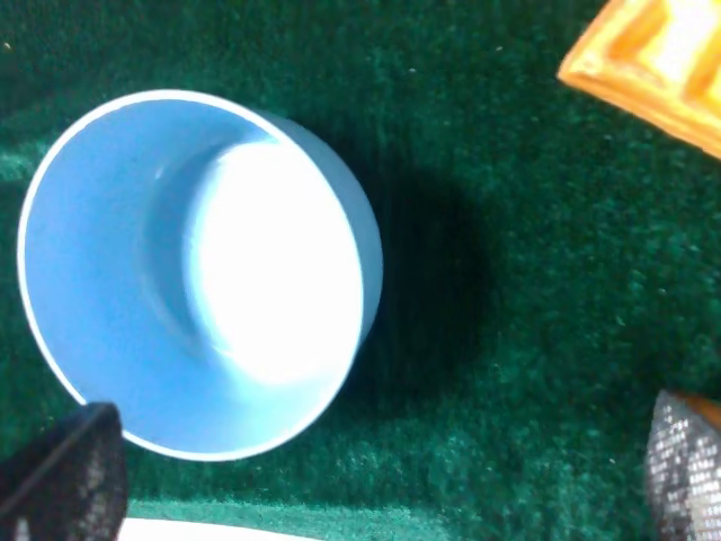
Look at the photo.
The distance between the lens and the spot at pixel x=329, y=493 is 0.272 m.
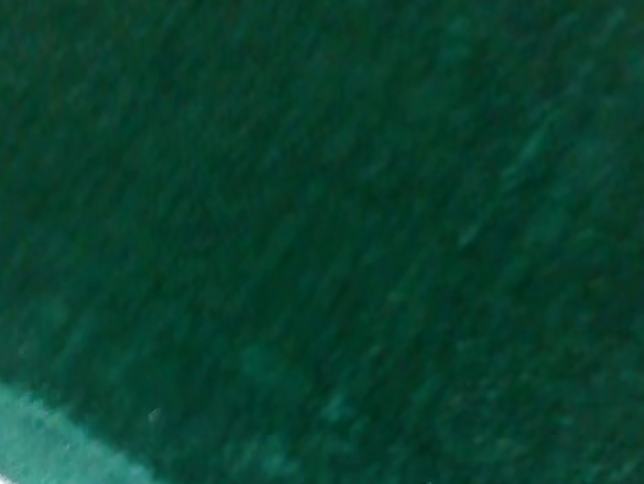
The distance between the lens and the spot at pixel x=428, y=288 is 0.306 m.
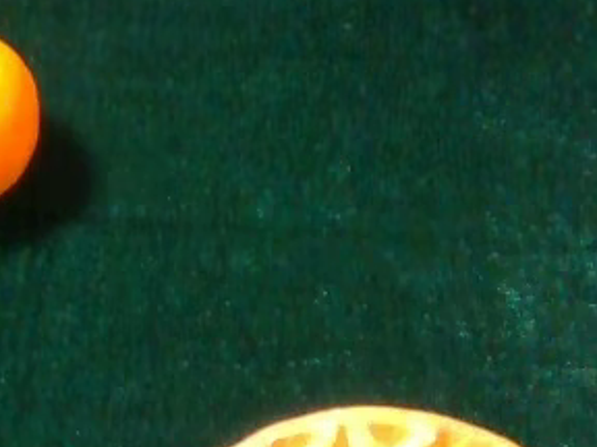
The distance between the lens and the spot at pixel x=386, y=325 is 0.444 m.
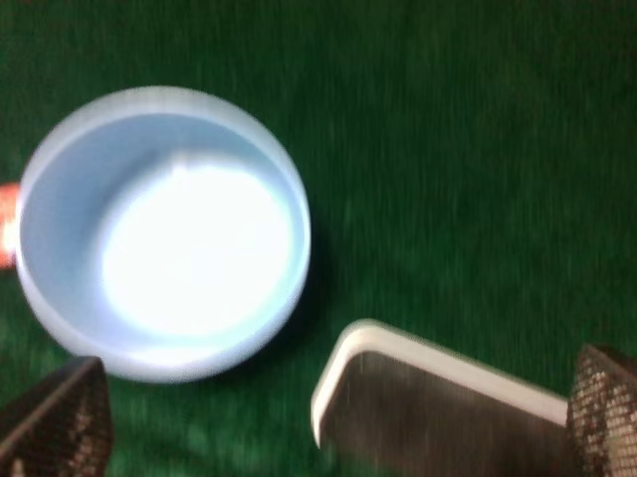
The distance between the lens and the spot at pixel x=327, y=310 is 0.297 m.
